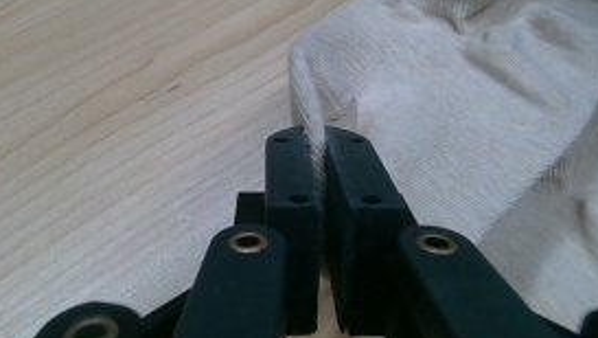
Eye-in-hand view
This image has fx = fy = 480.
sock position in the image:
(485,62)
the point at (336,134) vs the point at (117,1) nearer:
The point at (336,134).
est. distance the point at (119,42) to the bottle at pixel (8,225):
Bottle not found.
